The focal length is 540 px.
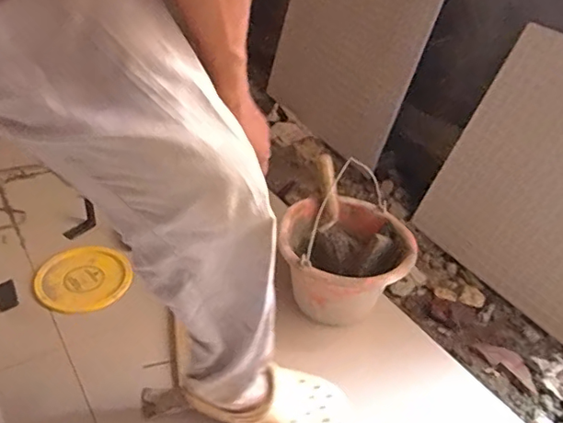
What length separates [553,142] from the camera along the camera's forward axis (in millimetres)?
1204

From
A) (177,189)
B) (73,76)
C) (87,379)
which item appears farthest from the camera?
(87,379)

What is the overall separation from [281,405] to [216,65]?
486 millimetres

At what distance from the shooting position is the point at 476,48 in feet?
4.27

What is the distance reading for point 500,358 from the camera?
3.333 ft

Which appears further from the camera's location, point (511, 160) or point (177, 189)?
point (511, 160)

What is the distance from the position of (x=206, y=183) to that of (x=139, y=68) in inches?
4.28

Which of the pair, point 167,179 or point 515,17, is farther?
point 515,17

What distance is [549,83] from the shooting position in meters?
1.18

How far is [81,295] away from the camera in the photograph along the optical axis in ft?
3.31

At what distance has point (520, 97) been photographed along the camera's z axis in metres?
1.24

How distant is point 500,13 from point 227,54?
3.179 feet

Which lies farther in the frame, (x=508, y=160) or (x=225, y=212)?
(x=508, y=160)

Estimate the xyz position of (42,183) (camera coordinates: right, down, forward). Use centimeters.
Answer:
(-57.3, -6.7, 125.6)

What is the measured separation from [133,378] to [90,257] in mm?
327

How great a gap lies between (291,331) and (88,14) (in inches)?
29.09

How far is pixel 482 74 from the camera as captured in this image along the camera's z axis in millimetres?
1304

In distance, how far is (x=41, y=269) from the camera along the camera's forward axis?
3.435 ft

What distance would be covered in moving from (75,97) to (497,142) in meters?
1.11

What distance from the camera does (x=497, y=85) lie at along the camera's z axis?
1.28m

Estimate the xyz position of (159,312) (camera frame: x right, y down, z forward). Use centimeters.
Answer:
(-22.9, 18.8, 98.5)

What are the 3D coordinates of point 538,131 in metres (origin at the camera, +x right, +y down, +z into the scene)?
(0.566, -0.175, 1.226)

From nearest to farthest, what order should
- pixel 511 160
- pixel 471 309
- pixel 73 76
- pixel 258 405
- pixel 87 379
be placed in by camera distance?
1. pixel 73 76
2. pixel 258 405
3. pixel 87 379
4. pixel 471 309
5. pixel 511 160
